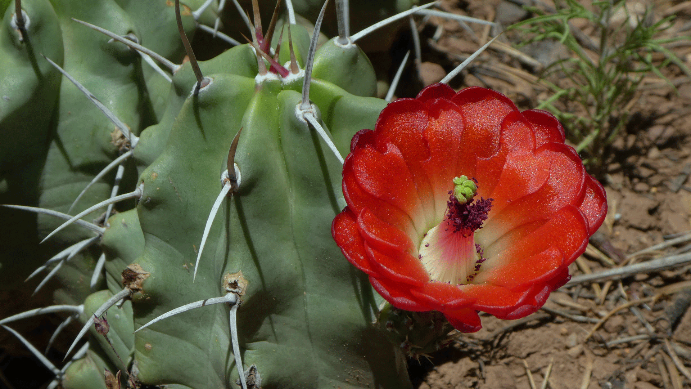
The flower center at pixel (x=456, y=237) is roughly 0.4in across.
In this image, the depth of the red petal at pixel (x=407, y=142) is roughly 5.4in.
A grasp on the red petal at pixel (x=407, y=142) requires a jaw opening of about 0.4in.
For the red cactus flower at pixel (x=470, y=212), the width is 1.8in.
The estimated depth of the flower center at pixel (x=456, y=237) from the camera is 5.5in.
